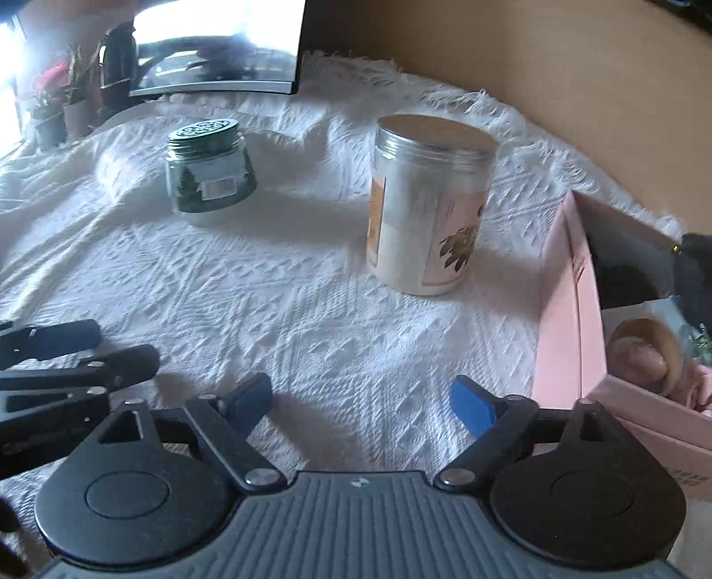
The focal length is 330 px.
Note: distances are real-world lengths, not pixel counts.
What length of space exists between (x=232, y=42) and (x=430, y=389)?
0.51 meters

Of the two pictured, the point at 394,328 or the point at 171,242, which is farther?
the point at 171,242

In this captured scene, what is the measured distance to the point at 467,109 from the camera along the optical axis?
11.48 inches

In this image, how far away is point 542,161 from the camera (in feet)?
0.88

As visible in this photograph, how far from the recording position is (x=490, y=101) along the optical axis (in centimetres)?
27.6

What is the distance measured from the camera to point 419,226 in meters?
0.18

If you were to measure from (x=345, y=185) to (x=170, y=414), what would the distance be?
0.29 m

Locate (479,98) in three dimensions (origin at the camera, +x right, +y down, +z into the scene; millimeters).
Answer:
(124, -208, 281)

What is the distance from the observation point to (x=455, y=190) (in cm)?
16.6

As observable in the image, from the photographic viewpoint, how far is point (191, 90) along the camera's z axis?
466 millimetres

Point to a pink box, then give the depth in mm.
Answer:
[574,312], 140 mm

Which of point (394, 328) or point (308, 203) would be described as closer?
point (394, 328)

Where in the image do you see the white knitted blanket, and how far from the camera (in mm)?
(289, 312), 195 mm

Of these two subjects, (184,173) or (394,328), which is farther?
(184,173)

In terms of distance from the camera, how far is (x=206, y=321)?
186 mm

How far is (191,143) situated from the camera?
217mm

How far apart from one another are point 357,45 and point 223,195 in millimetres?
318

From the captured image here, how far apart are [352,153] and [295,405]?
278mm

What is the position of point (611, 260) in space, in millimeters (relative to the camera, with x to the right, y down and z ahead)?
(211, -33, 218)
